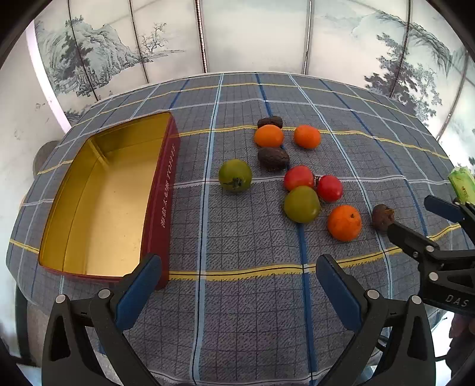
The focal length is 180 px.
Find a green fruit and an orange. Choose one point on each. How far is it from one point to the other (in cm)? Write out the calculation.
Green fruit: pixel (302, 207), depth ≈ 16.2 cm
Orange: pixel (343, 224), depth ≈ 15.2 cm
Gap across the image ≈ 4.4 cm
Depth gap = 16.2 - 15.2 = 1.0 cm
Distance = √(gap across the image² + depth gap²) = √(4.4² + 1.0²) = 4.5 cm
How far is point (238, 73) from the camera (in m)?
0.457
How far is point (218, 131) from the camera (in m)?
0.275
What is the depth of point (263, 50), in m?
0.630
